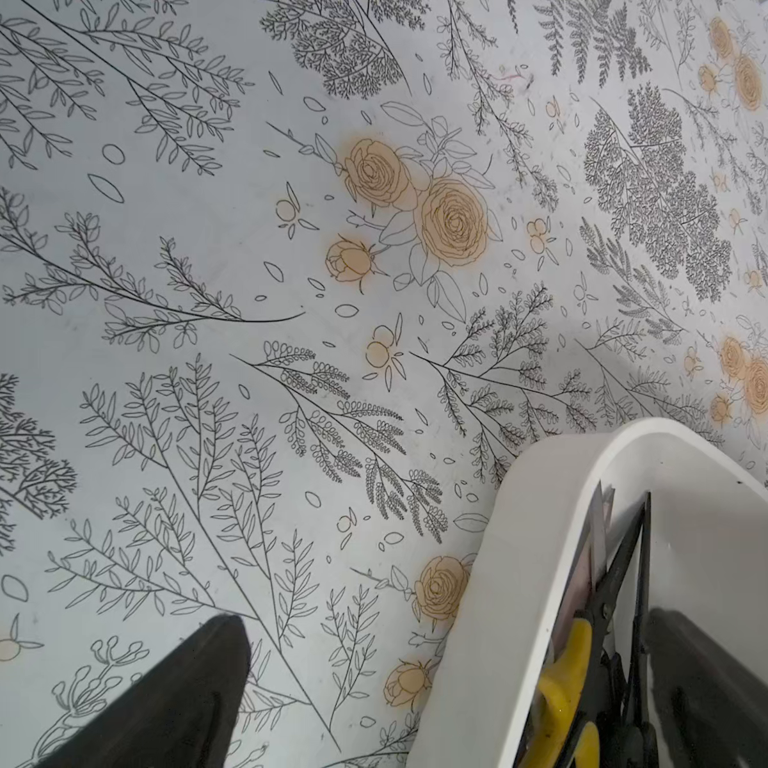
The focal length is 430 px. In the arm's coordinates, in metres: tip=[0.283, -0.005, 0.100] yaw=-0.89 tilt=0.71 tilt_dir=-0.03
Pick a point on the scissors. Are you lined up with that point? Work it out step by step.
Scissors: pixel (594, 729)
Where the gripper would land if lowered straight down: (329, 531)
Error right in the image: about 0.105 m
Error up in the image: about -0.084 m
Image right, in the arm's axes = (cos(yaw), sin(yaw)) = (cos(-0.89), sin(-0.89)) = (0.629, -0.777)
Image up, in the arm's axes = (-sin(yaw), cos(yaw)) = (0.777, 0.629)
Move = error right * image right + error up * image up = 0.105 * (0.629, -0.777) + (-0.084) * (0.777, 0.629) = (0.001, -0.134) m
Target = tip + move = (0.283, -0.005) + (0.001, -0.134) = (0.284, -0.139) m
Length of the move = sqrt(0.001^2 + (-0.134)^2) = 0.134 m
Lined up (within 0.02 m)? 0.134 >= 0.02, so no
